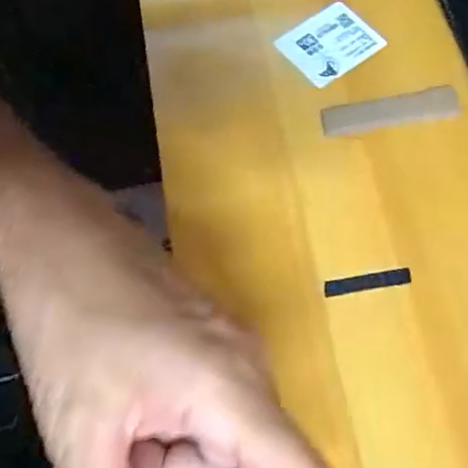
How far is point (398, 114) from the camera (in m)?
0.377
